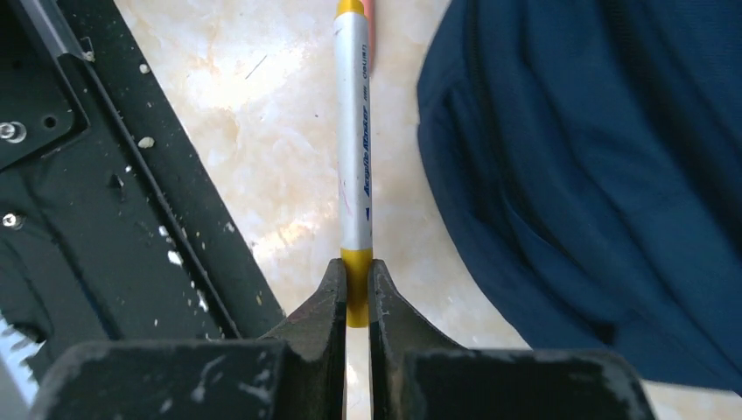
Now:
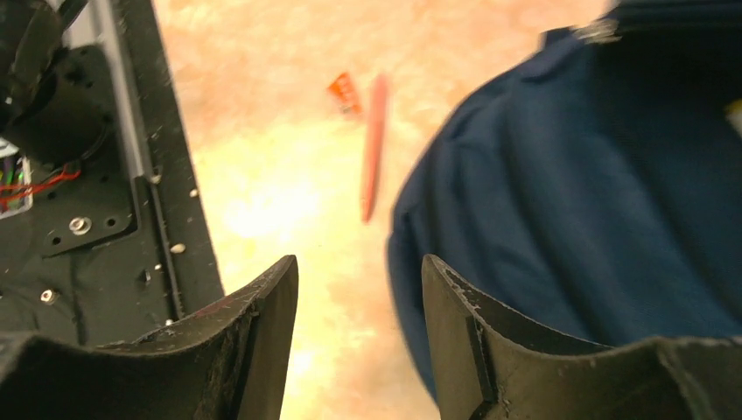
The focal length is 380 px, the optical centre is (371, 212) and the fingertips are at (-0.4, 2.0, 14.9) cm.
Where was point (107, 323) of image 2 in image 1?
[93, 240]
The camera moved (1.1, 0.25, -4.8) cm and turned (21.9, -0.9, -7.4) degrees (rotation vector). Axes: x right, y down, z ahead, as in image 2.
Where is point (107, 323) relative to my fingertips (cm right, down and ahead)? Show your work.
Same point in image 1: (93, 240)
Lens distortion: small
Without the rotation = (93, 240) rotated by (-21.9, 0.9, 7.4) degrees = (67, 355)
Parallax in x = 67 - 107 = -40 px
Pixels from centre = 67 - 371 = -304 px
Depth = (focal length × move right - pixels from centre × move ahead) / parallax = (380 × 1.1 - (-304) × (-4.8)) / (-40) = (418 - 1459.2) / (-40) = -1041.2 / (-40) = 26.0 cm
Right of the camera ≈ -18.4 cm
Down from the camera ≈ 7.7 cm
Offset = (right, down, depth) - fingertips = (-18.4, 7.7, 26.0) - (-0.4, 2.0, 14.9) = (-18.0, 5.7, 11.1) cm
Between the fingers? no
